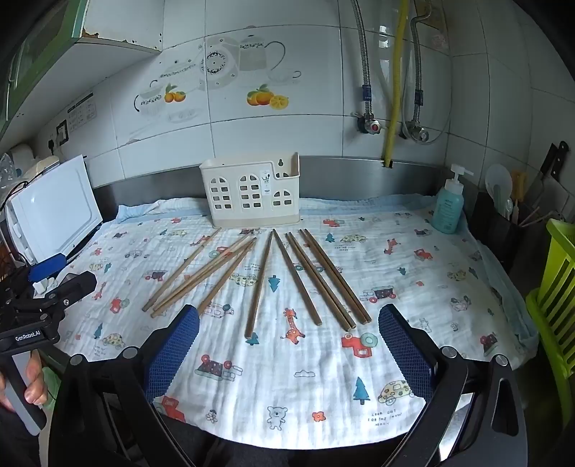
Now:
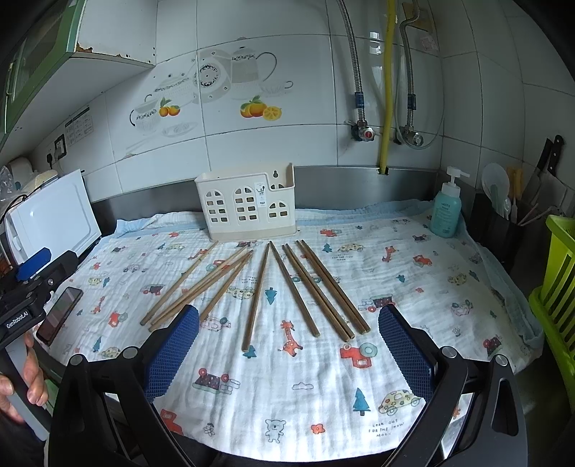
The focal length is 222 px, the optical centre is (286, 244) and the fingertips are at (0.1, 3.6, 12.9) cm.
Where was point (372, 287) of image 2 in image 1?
[374, 278]
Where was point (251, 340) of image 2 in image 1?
[254, 328]
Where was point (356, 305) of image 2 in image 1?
[358, 295]
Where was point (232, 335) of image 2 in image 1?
[235, 322]
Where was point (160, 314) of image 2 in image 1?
[162, 301]
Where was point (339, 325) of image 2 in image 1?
[340, 315]
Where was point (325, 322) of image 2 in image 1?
[327, 311]
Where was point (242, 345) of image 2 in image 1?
[244, 332]
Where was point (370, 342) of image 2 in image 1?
[371, 332]
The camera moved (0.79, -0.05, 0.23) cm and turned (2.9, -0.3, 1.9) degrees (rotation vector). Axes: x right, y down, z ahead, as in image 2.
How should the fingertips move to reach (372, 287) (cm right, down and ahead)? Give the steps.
In image 1: (374, 278)
Lens distortion: small
Corrected for the turn = (374, 278) rotated by (-2.9, 0.3, -1.9) degrees = (377, 287)
Shift in x = 377 − 372 = 5 px, too small to triangulate
Depth by eye ≈ 31.9 cm
Right of the camera ≈ 13.2 cm
Down from the camera ≈ 6.6 cm
From the fingertips = (right, down, depth) − fingertips = (13.2, 6.6, 31.9) − (0.1, 3.6, 12.9) = (13.1, 3.0, 19.0) cm
Between the fingers? no
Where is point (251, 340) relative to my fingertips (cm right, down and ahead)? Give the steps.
In image 1: (254, 328)
Lens distortion: small
Corrected for the turn = (254, 328) rotated by (-2.9, 0.3, -1.9) degrees = (258, 342)
Shift in x = 258 − 251 = 7 px, too small to triangulate
Depth by eye ≈ 25.7 cm
Right of the camera ≈ -4.5 cm
Down from the camera ≈ 12.1 cm
From the fingertips = (right, down, depth) − fingertips = (-4.5, 12.1, 25.7) − (0.1, 3.6, 12.9) = (-4.6, 8.5, 12.8) cm
Between the fingers? no
